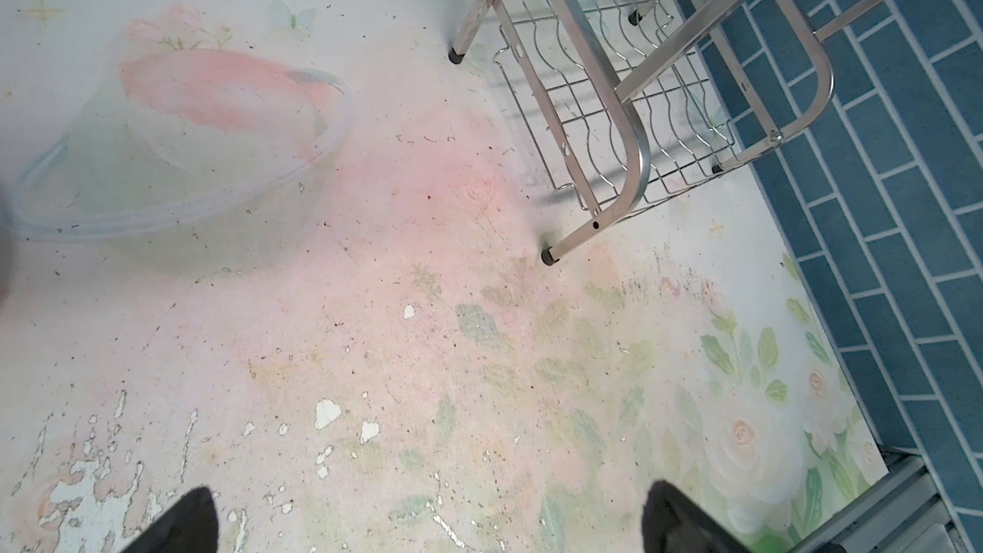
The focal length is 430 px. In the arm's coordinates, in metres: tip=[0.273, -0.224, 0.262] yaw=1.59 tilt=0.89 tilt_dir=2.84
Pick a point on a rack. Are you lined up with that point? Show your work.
Rack: at (627, 90)
Going straight down, the gripper lands at: (305, 442)
Gap right in the picture ~ 0.179 m
Gap up in the picture ~ 0.213 m
Picture right, in the arm's axes = (cos(yaw), sin(yaw)) = (cos(1.59), sin(1.59)) = (-0.019, 1.000)
Picture up, in the arm's axes = (-sin(yaw), cos(yaw)) = (-1.000, -0.019)
Move = gap right * picture right + gap up * picture up = 0.179 * (-0.019, 1.000) + 0.213 * (-1.000, -0.019) = (-0.216, 0.175) m
Target = tip + move = (0.273, -0.224) + (-0.216, 0.175) = (0.057, -0.049) m
Length of the move = sqrt((-0.216)**2 + 0.175**2) = 0.278 m
Lined up (within 0.02 m)? 0.278 >= 0.02, so no
